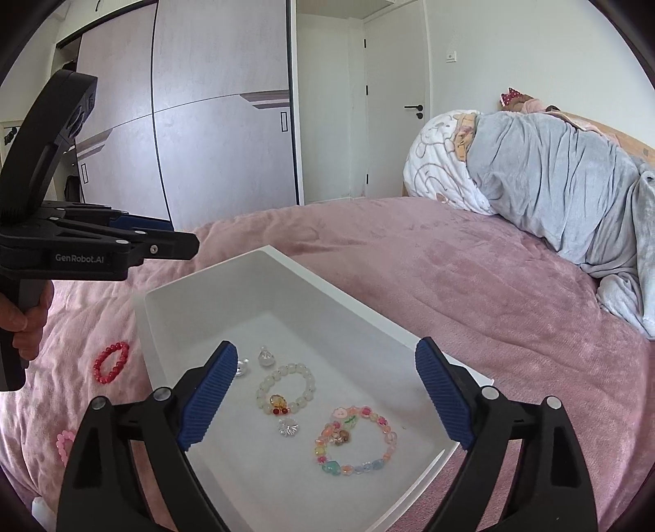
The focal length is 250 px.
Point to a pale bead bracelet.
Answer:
(287,388)

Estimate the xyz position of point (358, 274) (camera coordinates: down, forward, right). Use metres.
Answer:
(0.004, 0.425, 0.053)

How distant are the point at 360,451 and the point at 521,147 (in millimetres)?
822

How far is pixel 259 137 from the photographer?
143.9cm

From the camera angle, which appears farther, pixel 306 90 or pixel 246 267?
pixel 306 90

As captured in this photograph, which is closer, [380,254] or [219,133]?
[380,254]

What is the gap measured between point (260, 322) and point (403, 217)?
46.0cm

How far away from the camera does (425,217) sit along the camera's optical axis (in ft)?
2.10

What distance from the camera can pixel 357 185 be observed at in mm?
2570

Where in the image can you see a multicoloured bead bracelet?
(353, 439)

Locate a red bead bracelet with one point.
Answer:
[110,361]

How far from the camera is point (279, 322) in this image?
0.33 meters

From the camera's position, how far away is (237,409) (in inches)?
8.67

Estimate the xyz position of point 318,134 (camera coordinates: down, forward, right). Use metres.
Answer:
(-1.300, 2.124, -0.081)

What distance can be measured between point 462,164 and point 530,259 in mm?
354

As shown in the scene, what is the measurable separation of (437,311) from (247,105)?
63.61 inches

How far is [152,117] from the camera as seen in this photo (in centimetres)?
106.2

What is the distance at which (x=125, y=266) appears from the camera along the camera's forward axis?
0.303 feet

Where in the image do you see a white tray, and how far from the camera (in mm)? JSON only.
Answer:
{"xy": [287, 267], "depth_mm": 272}

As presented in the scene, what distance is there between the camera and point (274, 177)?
1.61 metres

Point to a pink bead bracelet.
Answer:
(63,443)
